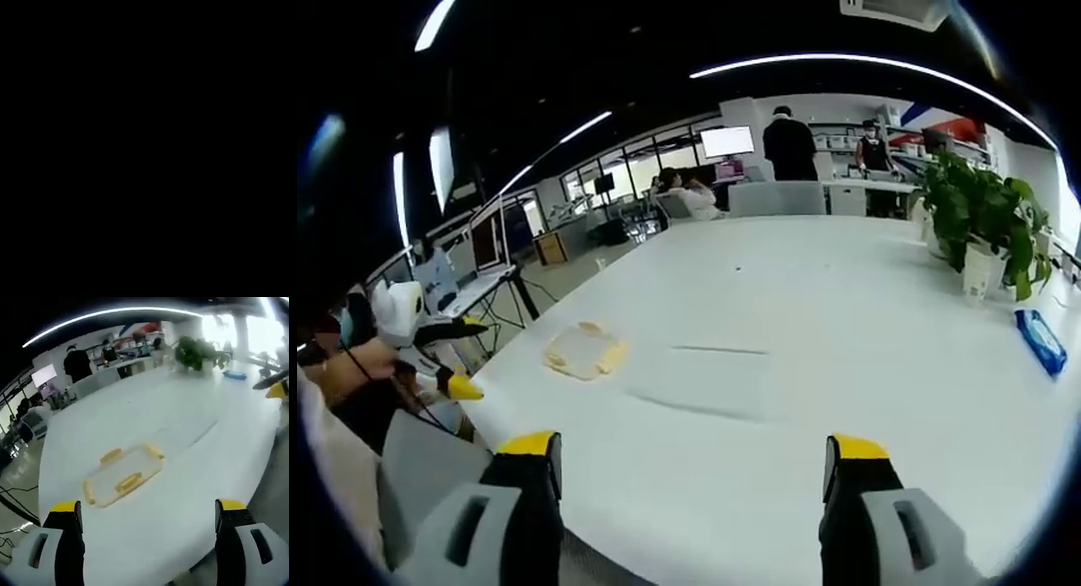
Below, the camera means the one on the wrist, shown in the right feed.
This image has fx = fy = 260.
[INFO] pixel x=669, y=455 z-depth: 241 millimeters
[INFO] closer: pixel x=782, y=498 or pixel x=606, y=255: Pixel x=782, y=498
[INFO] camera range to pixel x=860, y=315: 358 millimeters
